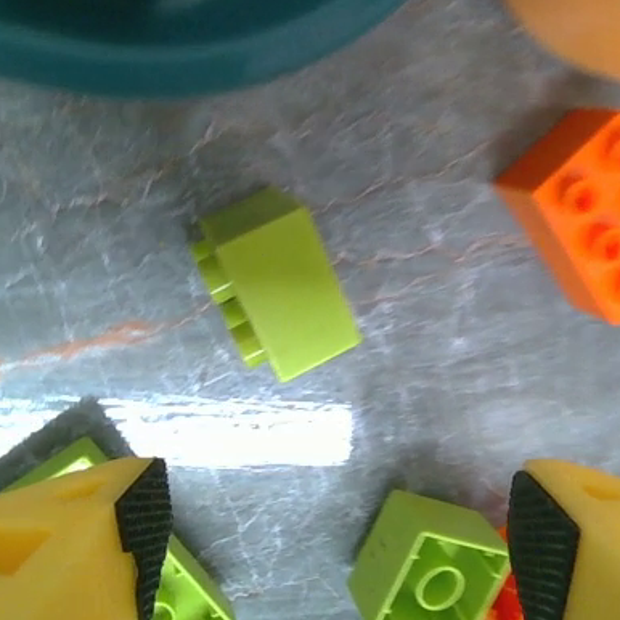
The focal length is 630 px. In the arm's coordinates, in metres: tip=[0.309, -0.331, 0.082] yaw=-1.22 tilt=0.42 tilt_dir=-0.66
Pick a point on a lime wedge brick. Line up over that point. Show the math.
Lime wedge brick: at (273, 285)
Going straight down, the gripper lands at: (275, 390)
Offset right in the picture ≈ 0.001 m
Offset up in the picture ≈ 0.022 m
Picture right, in the arm's axes = (cos(yaw), sin(yaw)) = (cos(-1.22), sin(-1.22)) = (0.344, -0.939)
Picture up, in the arm's axes = (-sin(yaw), cos(yaw)) = (0.939, 0.344)
Move = offset right · picture right + offset up · picture up = 0.001 · (0.344, -0.939) + 0.022 · (0.939, 0.344) = (0.021, 0.007) m
New position = tip + move = (0.309, -0.331) + (0.021, 0.007) = (0.330, -0.324) m
Length of the move = √(0.021² + 0.007²) = 0.022 m
Lined up already (within 0.02 m)? 0.022 ≥ 0.02, so no
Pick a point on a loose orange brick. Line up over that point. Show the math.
Loose orange brick: at (601, 216)
Going straight down, the gripper lands at: (275, 390)
Offset right in the picture ≈ 0.087 m
Offset up in the picture ≈ 0.028 m
Picture right, in the arm's axes = (cos(yaw), sin(yaw)) = (cos(-1.22), sin(-1.22)) = (0.344, -0.939)
Picture up, in the arm's axes = (-sin(yaw), cos(yaw)) = (0.939, 0.344)
Move = offset right · picture right + offset up · picture up = 0.087 · (0.344, -0.939) + 0.028 · (0.939, 0.344) = (0.056, -0.072) m
New position = tip + move = (0.309, -0.331) + (0.056, -0.072) = (0.365, -0.403) m
Length of the move = √(0.056² + (-0.072)²) = 0.091 m
Lined up already (within 0.02 m)? 0.091 ≥ 0.02, so no
